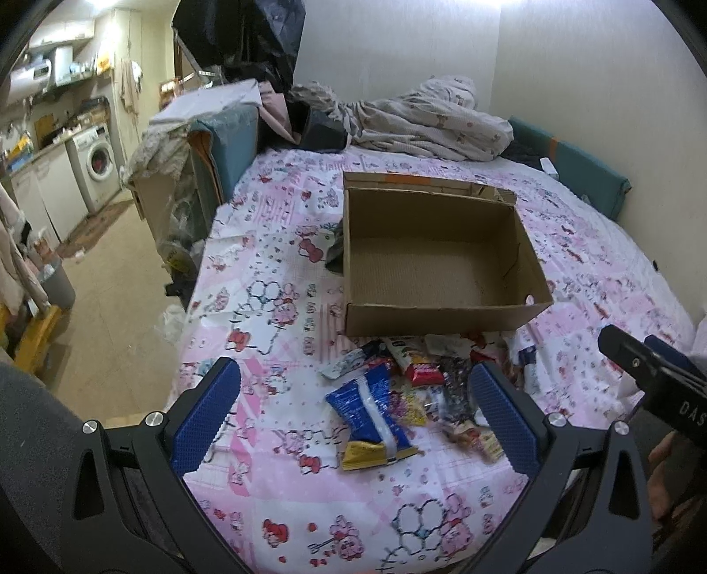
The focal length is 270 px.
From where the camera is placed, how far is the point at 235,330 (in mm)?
348

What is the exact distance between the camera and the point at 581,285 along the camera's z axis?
17.25 inches

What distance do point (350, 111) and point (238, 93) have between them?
60.0cm

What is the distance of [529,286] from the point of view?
355 mm

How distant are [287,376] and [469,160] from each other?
1.164 meters

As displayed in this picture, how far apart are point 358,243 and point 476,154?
3.124 feet

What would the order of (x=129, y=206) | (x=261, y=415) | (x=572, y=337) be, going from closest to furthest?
1. (x=261, y=415)
2. (x=572, y=337)
3. (x=129, y=206)

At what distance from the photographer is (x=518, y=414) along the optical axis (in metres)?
0.069

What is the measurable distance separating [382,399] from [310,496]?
12.6cm

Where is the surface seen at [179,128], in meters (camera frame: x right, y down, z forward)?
(-0.546, -0.480, 0.610)

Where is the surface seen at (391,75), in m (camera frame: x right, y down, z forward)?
(0.227, -1.312, 1.347)

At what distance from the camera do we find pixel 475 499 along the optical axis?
19.4 centimetres

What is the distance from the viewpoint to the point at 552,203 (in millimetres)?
778

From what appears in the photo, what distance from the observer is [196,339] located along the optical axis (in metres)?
0.340

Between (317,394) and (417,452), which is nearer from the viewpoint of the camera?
(417,452)

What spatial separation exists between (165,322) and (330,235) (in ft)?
2.654

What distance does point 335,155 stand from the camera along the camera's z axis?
92.5 centimetres

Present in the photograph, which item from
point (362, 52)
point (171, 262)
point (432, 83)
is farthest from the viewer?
point (362, 52)

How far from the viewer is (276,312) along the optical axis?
14.77 inches

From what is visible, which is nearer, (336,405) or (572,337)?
(336,405)

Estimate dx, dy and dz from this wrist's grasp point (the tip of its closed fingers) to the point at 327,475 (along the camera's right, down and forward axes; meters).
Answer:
(-0.028, 0.155, 0.088)

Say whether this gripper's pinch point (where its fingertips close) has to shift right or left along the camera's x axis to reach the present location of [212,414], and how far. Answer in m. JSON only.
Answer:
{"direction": "left", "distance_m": 0.052}

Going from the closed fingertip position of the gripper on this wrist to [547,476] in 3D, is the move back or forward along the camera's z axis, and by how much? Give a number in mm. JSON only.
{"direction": "back", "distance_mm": 88}

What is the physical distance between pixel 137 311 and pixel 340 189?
3.444ft

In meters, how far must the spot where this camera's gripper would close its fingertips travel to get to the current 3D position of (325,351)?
0.214

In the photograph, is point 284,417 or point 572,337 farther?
point 572,337

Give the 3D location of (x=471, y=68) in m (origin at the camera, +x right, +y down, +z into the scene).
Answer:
(0.797, -1.474, 1.303)
